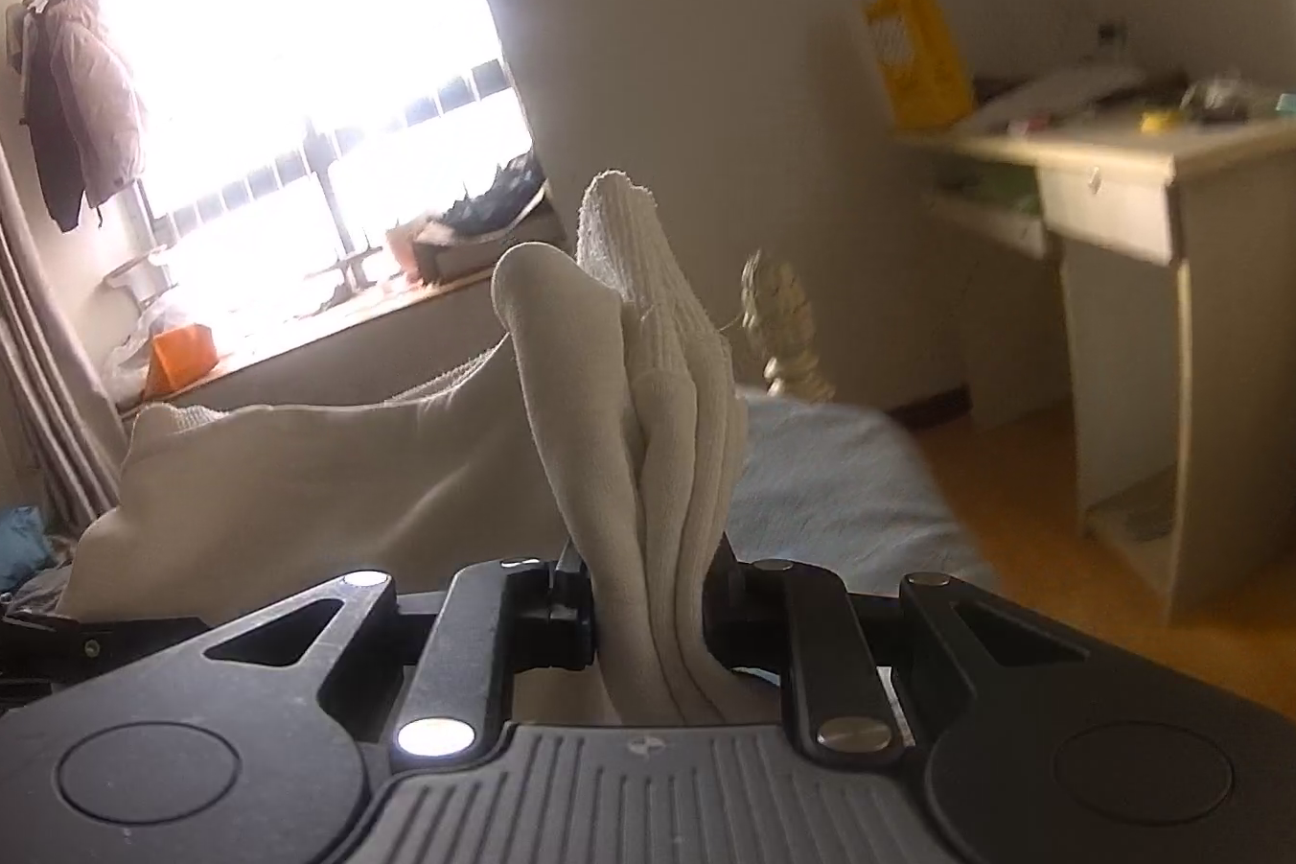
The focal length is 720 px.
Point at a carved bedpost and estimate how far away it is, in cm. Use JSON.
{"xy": [777, 314], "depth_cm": 79.7}
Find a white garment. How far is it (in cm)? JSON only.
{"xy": [596, 427], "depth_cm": 10.1}
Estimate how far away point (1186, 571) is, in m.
0.779
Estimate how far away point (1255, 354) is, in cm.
64.0
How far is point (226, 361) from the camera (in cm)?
175.3
